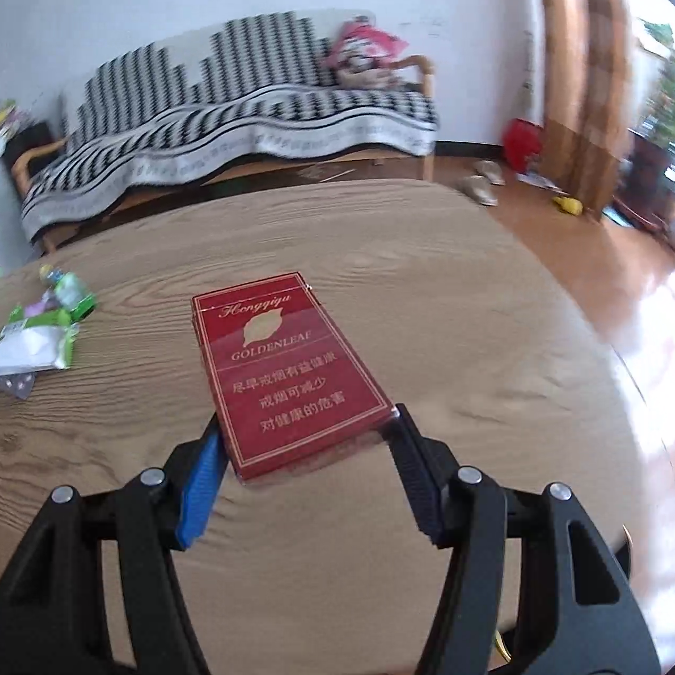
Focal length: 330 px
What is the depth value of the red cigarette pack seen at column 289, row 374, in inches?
4.4in.
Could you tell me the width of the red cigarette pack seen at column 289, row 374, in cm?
5.4cm.
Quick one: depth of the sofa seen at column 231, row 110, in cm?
90.4cm.
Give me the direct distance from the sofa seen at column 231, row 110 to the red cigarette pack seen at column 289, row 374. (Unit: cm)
115.0cm.
